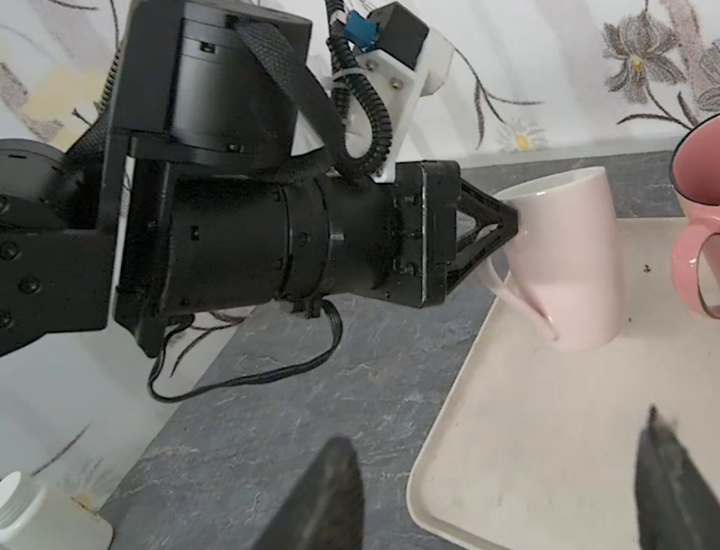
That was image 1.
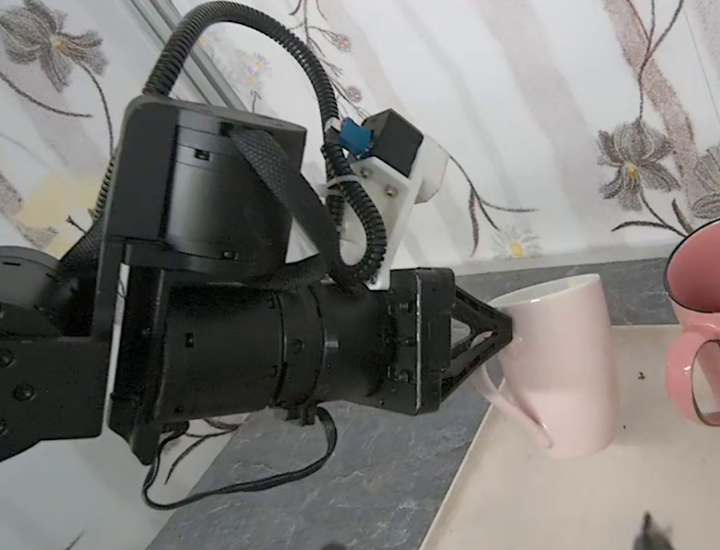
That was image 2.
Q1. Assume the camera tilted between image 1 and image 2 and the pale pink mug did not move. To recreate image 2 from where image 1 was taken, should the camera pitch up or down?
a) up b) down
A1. a

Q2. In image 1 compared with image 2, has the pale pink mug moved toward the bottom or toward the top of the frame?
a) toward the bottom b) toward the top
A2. b

